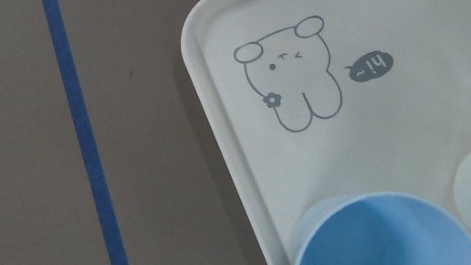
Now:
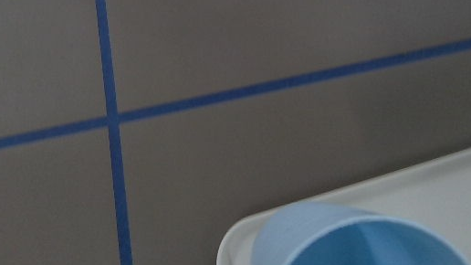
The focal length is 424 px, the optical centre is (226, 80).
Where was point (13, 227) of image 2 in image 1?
out of view
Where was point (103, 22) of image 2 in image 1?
out of view
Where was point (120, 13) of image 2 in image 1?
out of view
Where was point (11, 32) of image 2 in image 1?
out of view
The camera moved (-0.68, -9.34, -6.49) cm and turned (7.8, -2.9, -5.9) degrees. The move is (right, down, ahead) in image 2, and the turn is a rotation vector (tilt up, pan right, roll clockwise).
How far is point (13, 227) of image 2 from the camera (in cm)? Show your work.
In image 1: out of view, so can't triangulate
Depth by eye ≈ 34.4 cm
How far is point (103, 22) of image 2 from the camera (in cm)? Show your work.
In image 1: out of view, so can't triangulate
Depth by eye ≈ 39.3 cm
